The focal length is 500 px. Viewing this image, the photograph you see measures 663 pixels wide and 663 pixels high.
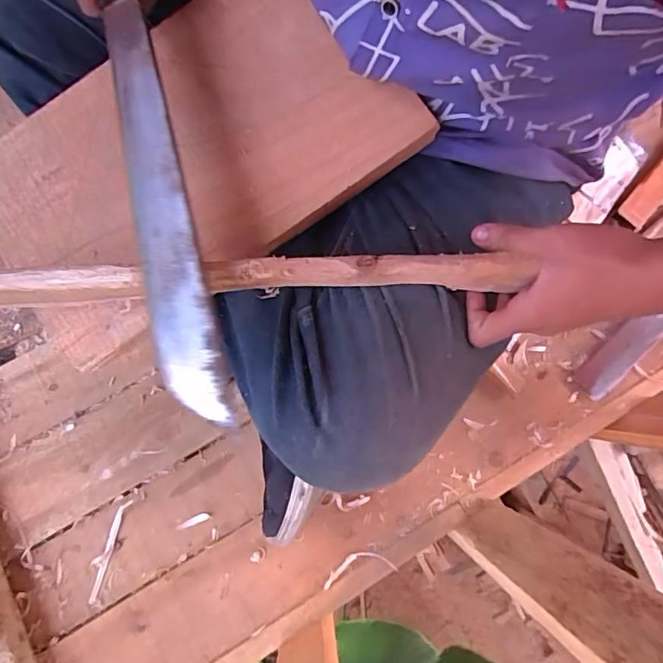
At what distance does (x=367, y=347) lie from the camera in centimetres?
33.5

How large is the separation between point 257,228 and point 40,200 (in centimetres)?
17.6

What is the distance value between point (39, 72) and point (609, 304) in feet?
1.53

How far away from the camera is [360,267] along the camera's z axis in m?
0.32

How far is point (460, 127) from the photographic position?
0.38m

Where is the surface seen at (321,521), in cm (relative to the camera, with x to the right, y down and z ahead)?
(-1.2, 18.1, 51.3)

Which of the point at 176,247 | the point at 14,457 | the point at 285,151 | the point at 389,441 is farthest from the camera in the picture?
the point at 14,457

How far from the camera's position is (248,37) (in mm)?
370

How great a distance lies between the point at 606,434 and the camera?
574 millimetres

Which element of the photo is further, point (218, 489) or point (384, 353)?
point (218, 489)

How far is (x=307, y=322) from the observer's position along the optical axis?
33.9 cm

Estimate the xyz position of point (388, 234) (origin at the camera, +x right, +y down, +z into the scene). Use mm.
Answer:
(41, -71, 365)

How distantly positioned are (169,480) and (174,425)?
0.176ft

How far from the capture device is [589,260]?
1.045 ft

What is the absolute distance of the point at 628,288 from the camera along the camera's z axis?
0.32 metres

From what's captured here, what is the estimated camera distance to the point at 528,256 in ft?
1.09

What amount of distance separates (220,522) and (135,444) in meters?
0.12

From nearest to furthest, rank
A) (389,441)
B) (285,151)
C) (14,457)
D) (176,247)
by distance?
(176,247)
(389,441)
(285,151)
(14,457)

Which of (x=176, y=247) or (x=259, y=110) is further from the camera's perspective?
(x=259, y=110)

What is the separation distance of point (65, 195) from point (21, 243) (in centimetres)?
4.9

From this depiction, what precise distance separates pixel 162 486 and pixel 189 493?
0.03 meters

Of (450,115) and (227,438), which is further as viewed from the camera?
(227,438)

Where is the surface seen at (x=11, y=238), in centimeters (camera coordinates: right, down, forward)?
(-24.7, -7.2, 36.6)
